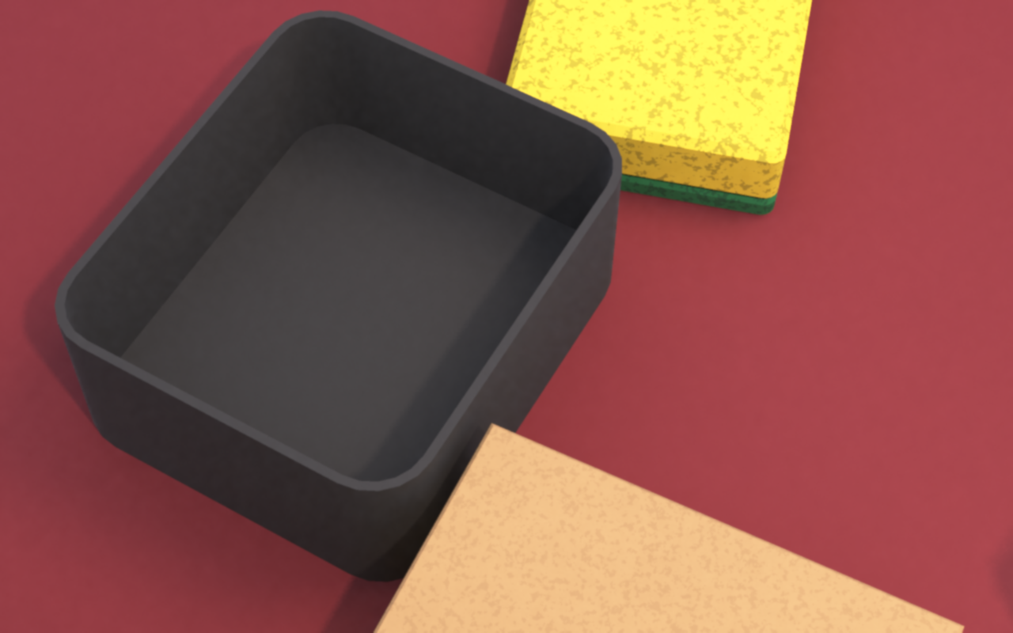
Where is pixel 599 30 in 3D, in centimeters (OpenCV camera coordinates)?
(2.3, -7.1, 46.3)

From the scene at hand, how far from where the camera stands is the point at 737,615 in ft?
1.188

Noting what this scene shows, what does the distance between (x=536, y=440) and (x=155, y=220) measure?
0.100 meters

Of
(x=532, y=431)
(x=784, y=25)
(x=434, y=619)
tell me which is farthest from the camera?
(x=784, y=25)

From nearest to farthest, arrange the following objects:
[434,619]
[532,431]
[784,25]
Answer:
[434,619], [532,431], [784,25]

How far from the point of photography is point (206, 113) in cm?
42.3

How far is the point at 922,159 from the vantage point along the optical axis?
47.3 cm

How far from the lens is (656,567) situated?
36.8cm

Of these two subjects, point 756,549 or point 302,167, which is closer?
point 756,549

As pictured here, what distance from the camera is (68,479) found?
16.57 inches

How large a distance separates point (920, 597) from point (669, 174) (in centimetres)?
11.9

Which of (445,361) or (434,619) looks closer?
(434,619)

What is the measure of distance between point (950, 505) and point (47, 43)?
0.260 metres

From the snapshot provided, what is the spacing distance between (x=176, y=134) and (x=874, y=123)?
0.179 m

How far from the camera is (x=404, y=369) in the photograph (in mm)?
434

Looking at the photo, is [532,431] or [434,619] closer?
[434,619]

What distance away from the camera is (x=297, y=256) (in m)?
0.451

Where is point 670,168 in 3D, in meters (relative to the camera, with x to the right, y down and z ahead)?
(0.040, -0.036, 0.454)

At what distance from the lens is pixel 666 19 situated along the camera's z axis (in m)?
0.466

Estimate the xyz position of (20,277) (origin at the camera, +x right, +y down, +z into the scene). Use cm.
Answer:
(-11.8, -1.0, 45.1)

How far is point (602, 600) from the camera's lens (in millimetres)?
364

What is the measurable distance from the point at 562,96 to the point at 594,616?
0.144 m
